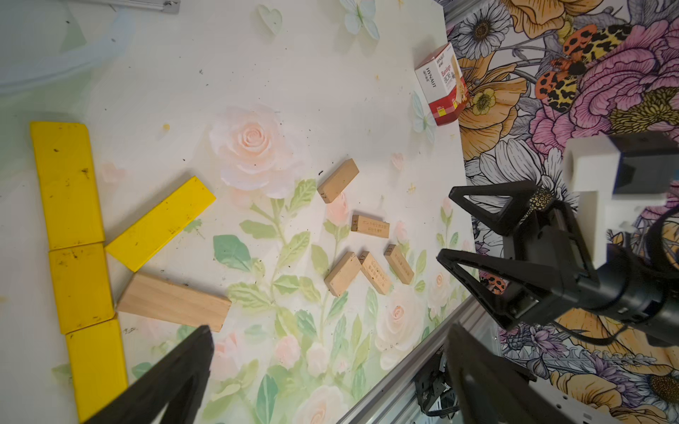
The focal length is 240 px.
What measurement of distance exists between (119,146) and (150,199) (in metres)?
0.050

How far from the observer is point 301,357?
1.009ft

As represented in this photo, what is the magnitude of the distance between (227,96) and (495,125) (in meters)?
0.668

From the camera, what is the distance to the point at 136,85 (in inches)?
8.84

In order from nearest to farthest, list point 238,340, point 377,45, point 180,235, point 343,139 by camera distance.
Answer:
1. point 180,235
2. point 238,340
3. point 343,139
4. point 377,45

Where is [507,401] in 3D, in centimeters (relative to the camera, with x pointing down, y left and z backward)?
(5.0, -4.7, -6.4)

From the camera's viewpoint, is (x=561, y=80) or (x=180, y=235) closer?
(x=180, y=235)

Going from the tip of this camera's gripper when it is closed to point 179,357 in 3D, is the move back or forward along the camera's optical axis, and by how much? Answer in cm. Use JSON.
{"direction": "back", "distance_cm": 1.9}

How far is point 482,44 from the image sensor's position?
0.629 metres

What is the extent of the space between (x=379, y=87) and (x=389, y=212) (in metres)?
0.219

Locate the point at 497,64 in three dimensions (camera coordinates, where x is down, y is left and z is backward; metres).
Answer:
(-0.339, -0.426, -0.610)

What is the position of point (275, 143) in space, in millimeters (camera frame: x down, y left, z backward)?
(-74, 72, -307)

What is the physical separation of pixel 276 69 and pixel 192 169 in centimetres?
16.7

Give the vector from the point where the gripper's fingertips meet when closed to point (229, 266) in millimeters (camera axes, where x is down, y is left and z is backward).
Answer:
(14, 113, -168)

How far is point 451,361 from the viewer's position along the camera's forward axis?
3.64 inches

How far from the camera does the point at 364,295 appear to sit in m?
0.381

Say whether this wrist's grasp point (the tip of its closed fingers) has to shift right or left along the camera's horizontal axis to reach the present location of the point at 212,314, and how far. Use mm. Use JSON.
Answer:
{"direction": "left", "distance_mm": 119}

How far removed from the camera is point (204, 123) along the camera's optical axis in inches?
10.14

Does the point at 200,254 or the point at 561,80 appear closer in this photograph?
the point at 200,254

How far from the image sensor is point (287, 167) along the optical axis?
0.314 metres

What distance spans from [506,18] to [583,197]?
2.010 ft

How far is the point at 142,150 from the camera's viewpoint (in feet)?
0.733

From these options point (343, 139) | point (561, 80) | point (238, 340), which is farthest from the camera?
point (561, 80)

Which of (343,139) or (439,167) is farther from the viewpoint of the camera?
(439,167)

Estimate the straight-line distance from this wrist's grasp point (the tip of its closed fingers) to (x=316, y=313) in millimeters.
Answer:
248

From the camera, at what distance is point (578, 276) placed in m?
0.181

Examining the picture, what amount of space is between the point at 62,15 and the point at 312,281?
34.1cm
